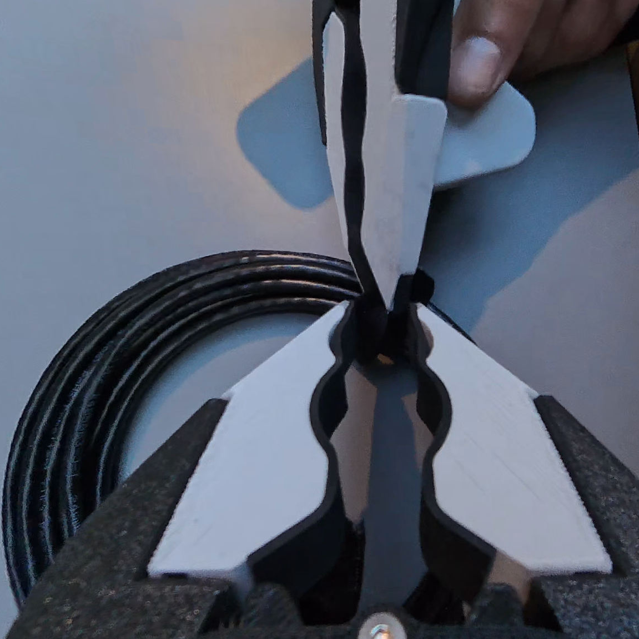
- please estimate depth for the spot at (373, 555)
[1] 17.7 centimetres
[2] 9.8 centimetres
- 1
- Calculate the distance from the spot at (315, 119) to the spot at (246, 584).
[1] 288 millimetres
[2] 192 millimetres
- 2
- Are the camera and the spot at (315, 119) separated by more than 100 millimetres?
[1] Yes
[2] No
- 1
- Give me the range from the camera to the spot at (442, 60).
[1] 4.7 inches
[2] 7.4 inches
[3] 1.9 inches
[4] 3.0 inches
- 1
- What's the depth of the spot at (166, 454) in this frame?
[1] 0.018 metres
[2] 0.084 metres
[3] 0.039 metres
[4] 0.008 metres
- 2
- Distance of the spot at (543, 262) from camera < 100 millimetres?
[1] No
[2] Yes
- 1
